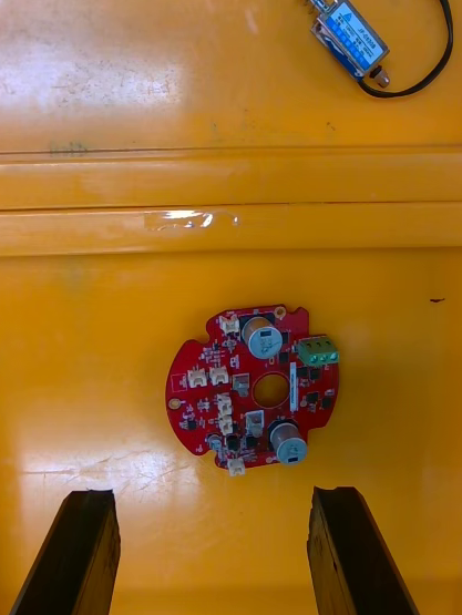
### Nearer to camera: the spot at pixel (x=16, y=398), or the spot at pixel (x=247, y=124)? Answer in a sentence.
Between the spot at pixel (x=16, y=398) and the spot at pixel (x=247, y=124), the one that comes first in depth is the spot at pixel (x=247, y=124).

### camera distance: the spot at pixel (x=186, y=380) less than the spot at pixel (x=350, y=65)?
Nope.

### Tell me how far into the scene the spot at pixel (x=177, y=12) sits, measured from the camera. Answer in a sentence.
The spot at pixel (x=177, y=12) appears at a camera distance of 7.1 inches.

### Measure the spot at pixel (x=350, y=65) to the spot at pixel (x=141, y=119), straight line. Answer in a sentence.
The distance from the spot at pixel (x=350, y=65) to the spot at pixel (x=141, y=119) is 3.7 inches.

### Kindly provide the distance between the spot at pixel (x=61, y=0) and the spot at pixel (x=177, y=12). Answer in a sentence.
Measured point to point, the spot at pixel (x=61, y=0) and the spot at pixel (x=177, y=12) are 1.9 inches apart.

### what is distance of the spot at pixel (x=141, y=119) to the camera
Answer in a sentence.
In this image, the depth of the spot at pixel (x=141, y=119) is roughly 7.6 inches.

